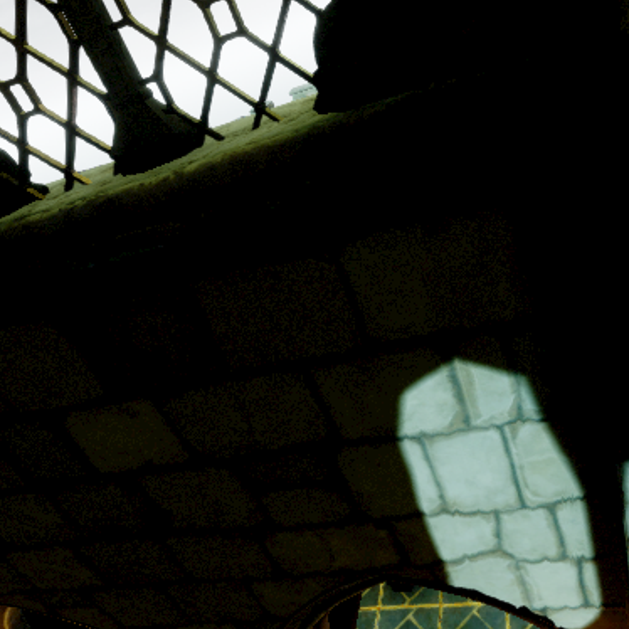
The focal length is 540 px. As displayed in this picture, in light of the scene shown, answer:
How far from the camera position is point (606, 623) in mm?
2641

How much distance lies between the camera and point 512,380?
1971 millimetres

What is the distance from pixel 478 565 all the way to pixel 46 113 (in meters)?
2.76

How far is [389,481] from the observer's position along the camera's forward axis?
2.43 m

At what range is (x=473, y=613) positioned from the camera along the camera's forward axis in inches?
279

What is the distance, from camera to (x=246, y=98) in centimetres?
197

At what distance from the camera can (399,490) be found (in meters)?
2.45

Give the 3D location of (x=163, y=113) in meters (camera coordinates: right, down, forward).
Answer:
(-0.51, -0.71, 2.07)

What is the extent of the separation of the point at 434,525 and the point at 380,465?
475 mm

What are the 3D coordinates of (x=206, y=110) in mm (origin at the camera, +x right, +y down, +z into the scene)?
(-361, -712, 2029)

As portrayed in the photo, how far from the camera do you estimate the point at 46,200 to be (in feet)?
7.62

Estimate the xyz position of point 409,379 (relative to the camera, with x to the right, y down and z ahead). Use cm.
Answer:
(39, 26, 209)

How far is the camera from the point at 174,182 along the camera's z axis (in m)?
1.78

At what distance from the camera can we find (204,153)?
1934 mm
